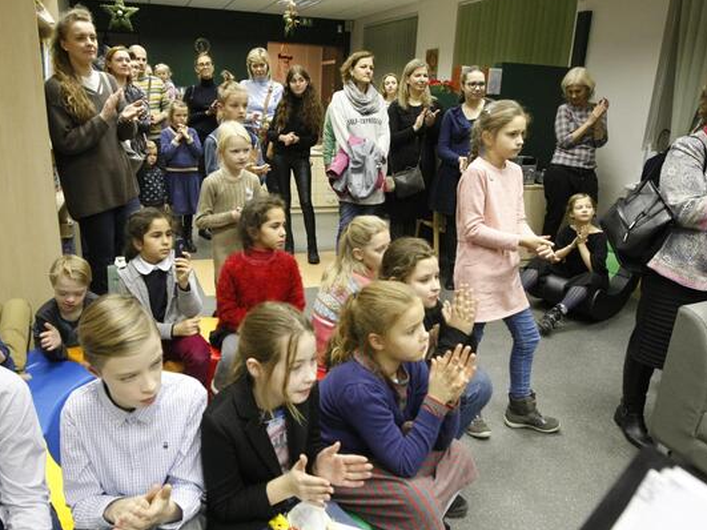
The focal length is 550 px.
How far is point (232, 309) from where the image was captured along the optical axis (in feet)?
7.27

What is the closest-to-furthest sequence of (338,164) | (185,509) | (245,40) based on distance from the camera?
(185,509)
(338,164)
(245,40)

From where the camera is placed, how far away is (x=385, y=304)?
1456mm

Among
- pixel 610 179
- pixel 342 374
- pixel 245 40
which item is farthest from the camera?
pixel 245 40

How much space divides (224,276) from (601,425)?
5.83ft

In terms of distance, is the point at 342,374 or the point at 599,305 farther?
the point at 599,305

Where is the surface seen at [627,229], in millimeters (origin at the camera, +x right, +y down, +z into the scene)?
(1029, -132, 2133)

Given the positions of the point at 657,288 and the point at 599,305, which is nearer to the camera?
the point at 657,288

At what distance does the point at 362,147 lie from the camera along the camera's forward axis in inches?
140

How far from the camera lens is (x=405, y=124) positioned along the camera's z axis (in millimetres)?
3902

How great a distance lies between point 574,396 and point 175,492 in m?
2.15

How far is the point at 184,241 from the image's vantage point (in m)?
4.60

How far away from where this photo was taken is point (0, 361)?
171cm

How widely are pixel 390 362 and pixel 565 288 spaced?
2512 mm

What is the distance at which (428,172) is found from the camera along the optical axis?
4119 millimetres

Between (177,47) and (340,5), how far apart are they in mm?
3092

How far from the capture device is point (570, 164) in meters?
4.25

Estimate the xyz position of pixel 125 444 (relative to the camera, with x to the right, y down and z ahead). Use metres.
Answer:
(-0.50, 0.39, 1.19)

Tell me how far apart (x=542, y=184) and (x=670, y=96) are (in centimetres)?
126

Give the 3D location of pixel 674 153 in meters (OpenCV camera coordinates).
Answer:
(1.16, -0.40, 2.06)

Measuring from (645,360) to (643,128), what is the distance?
3326 millimetres

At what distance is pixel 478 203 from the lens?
6.97ft

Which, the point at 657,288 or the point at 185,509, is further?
the point at 657,288
